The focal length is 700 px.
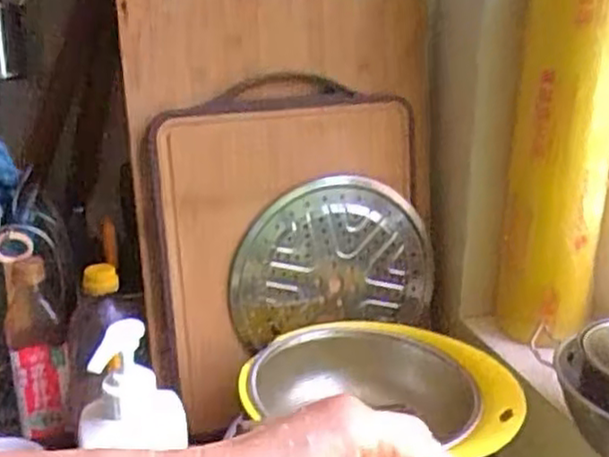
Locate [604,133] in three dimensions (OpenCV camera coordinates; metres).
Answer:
(0.319, -0.102, 0.745)

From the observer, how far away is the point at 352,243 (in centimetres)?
83.2

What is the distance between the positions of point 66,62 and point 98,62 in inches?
2.03

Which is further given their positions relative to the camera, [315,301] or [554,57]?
[315,301]

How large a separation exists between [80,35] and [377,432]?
69.7 centimetres

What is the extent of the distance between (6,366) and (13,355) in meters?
0.045

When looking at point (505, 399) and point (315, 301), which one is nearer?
point (505, 399)

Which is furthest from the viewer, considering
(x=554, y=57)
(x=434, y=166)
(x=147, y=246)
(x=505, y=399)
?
(x=434, y=166)

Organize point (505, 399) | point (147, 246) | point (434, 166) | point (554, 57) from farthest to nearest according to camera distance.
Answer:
point (434, 166) > point (147, 246) > point (554, 57) > point (505, 399)

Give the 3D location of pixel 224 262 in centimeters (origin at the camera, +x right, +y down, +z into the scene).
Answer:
(-9.3, 4.0, 81.6)

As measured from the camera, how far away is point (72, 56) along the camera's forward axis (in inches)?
34.87

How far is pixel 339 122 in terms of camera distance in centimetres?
79.6

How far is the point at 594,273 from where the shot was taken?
0.804 metres

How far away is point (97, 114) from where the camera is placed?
3.133 feet

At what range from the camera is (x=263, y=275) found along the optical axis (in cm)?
81.2

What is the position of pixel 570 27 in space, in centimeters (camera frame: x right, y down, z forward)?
(25.9, -19.6, 68.0)

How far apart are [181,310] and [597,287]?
489 mm

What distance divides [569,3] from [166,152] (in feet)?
1.385

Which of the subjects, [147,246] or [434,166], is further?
[434,166]

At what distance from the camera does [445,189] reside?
0.920 meters

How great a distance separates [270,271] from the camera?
0.812m

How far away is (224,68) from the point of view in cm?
84.3

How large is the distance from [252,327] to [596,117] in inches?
17.71
